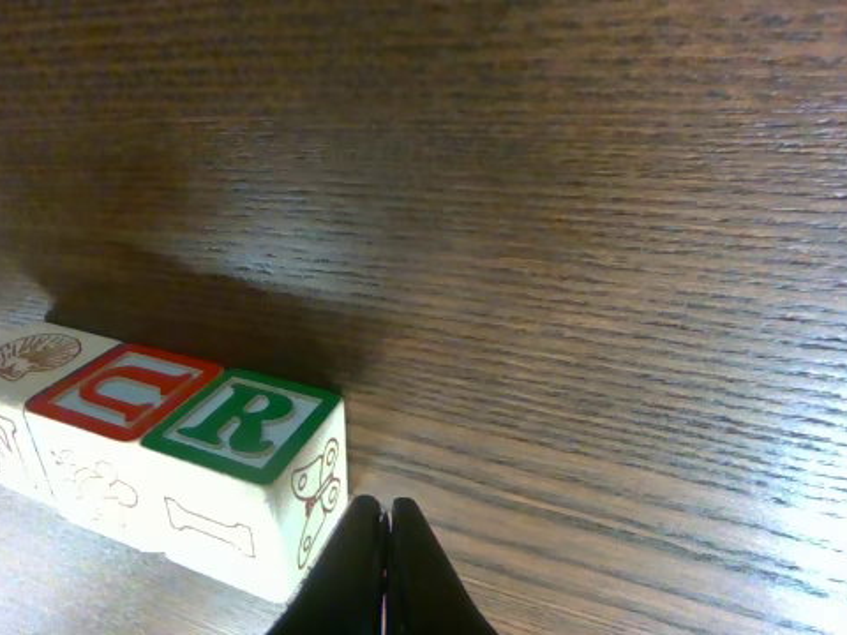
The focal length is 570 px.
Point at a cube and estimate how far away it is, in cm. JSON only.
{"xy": [247, 464], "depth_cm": 10.1}
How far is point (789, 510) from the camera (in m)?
0.09
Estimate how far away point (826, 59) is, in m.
0.07
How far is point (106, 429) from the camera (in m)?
0.11
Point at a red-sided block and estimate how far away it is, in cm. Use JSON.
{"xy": [136, 381], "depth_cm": 12.4}
